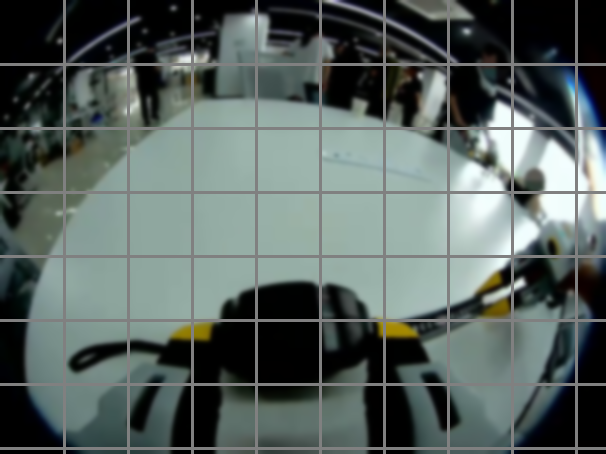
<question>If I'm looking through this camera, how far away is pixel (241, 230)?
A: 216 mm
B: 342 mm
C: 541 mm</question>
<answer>A</answer>
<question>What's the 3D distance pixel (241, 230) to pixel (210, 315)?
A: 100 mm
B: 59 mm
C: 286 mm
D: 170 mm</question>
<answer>A</answer>
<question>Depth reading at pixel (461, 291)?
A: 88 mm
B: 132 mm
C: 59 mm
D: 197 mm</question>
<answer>D</answer>
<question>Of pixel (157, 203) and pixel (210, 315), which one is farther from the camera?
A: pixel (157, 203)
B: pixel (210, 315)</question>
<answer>A</answer>
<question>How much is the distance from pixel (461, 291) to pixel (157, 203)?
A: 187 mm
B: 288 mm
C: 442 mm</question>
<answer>C</answer>
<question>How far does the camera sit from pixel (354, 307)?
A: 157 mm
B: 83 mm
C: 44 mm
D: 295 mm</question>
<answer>B</answer>
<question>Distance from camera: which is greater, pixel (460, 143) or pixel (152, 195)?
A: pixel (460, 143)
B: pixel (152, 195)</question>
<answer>A</answer>
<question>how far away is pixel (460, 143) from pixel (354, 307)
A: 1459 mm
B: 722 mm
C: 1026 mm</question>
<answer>A</answer>
